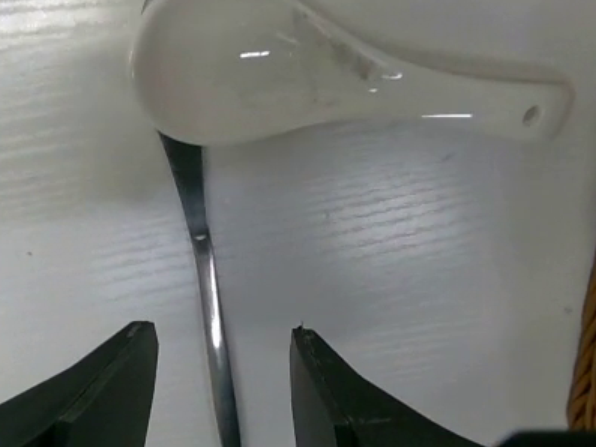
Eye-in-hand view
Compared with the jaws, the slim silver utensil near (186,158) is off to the left.
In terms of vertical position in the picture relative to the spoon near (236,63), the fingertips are further down.
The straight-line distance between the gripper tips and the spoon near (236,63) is 2.8 in.
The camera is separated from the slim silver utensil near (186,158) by 6.9 in.
